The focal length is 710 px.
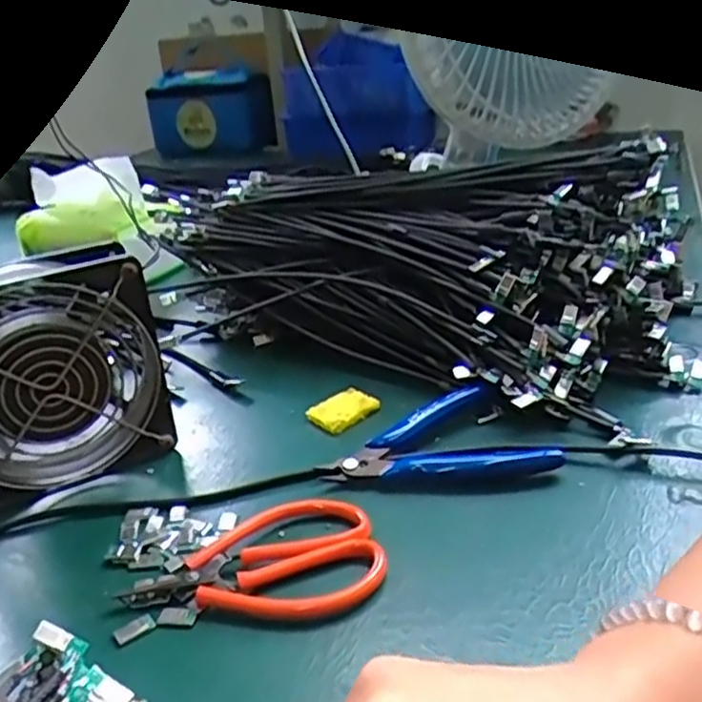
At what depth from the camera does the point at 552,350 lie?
41.4 cm

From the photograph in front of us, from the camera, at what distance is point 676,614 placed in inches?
8.30

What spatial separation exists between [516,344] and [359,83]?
81.0 cm

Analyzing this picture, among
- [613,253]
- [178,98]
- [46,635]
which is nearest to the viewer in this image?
[46,635]

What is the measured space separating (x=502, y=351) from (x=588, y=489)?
0.102 meters

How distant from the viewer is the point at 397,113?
107.8cm

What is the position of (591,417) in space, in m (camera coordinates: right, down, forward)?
(0.137, 0.038, 0.407)

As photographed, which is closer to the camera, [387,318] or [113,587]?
[113,587]

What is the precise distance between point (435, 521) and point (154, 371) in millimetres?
175

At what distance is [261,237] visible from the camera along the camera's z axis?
0.542 m

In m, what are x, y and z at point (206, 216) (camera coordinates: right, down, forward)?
(-0.116, -0.108, 0.573)

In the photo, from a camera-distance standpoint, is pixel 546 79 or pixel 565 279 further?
pixel 546 79

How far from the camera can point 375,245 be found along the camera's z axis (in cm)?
49.1

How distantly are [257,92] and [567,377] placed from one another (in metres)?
1.099

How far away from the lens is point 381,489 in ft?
1.197

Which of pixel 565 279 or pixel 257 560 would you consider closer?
pixel 257 560

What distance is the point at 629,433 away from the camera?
0.381m

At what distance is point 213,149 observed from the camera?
1.344 meters

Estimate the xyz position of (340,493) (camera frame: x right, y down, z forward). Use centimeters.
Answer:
(-0.6, 7.3, 36.7)

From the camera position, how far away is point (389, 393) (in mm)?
460

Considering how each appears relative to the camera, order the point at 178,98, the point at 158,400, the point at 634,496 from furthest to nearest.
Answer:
the point at 178,98 → the point at 158,400 → the point at 634,496

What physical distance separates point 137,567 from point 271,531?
0.063 metres

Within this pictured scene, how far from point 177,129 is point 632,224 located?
3.459 feet
